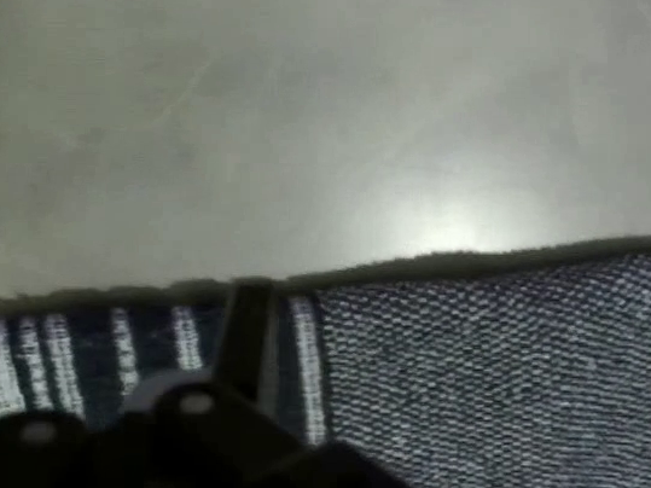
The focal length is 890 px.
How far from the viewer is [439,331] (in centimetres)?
29.5

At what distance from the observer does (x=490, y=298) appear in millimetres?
294

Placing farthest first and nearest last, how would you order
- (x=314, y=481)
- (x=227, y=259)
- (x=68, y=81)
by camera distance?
1. (x=227, y=259)
2. (x=68, y=81)
3. (x=314, y=481)

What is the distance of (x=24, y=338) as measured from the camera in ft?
0.90

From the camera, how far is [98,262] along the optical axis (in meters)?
0.28

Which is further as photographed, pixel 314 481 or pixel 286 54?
pixel 286 54

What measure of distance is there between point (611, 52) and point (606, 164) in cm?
3.9

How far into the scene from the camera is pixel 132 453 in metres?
0.11

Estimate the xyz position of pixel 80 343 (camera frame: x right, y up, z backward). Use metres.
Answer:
(-0.075, -0.031, -0.277)

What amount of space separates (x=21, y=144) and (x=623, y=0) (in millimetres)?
199

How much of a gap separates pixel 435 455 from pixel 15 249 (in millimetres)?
155

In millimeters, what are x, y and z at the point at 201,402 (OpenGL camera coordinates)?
(-16, -20, -115)

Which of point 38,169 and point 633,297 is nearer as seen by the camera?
point 38,169

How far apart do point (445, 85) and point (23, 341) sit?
0.15 m

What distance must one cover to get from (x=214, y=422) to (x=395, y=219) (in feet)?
0.63

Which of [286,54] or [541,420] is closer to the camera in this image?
[286,54]

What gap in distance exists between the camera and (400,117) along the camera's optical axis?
288 millimetres

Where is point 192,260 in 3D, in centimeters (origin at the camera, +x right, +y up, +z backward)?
(-4.3, -0.5, -29.0)

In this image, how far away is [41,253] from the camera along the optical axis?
11.05 inches

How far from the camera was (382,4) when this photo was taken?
0.905ft

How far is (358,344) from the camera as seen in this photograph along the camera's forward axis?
29.3cm

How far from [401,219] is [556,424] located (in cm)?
9.0

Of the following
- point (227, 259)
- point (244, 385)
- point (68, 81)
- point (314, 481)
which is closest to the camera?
point (314, 481)
